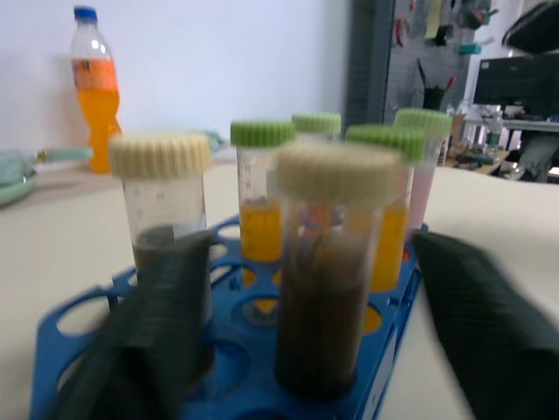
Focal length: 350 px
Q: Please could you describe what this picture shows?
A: A blue rack on a pale table holds several clear tubes with green or cream caps and coloured contents, with a bottle of orange liquid behind it and a cluttered work area in the background.
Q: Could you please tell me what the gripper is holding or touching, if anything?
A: The gripper does not appear to be holding anything; its blurry dark fingers are open.
Q: Report the depth value at point [281, 196]. (Unit: cm)
A: About 9.3 cm.
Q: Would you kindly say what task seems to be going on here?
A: Handling capped tubes in a rack
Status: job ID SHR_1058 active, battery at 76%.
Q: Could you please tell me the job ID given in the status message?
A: SHR_1058
Q: Tell me how far into the scene the cream-capped dark tube at [325, 290] sits, measured from the camera. (Unit: cm)
A: About 9.4 cm.
Q: Measure the cream-capped dark tube at [325, 290] to point [384, 189], straight line. (Unit: cm)
A: About 3.1 cm.
